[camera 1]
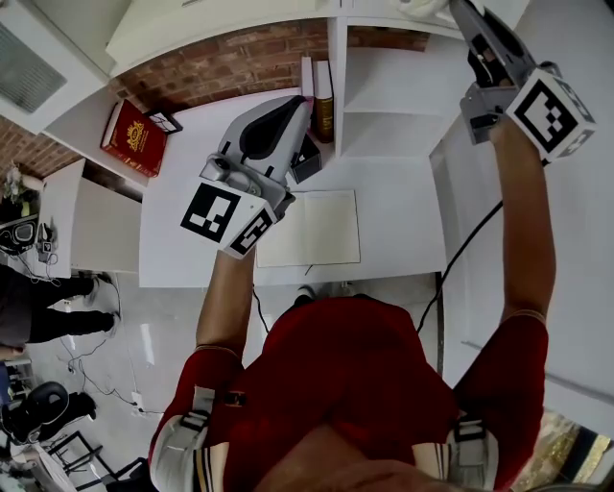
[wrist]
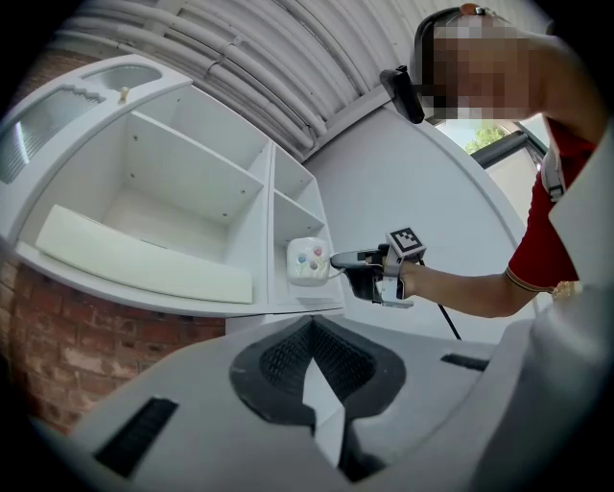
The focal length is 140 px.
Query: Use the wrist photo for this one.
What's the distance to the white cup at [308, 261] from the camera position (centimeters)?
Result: around 29.3 centimeters
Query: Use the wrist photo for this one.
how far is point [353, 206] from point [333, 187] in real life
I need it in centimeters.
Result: around 28.3 centimeters
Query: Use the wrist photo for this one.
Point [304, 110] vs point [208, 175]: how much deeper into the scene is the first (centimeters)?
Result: around 54.3 centimeters
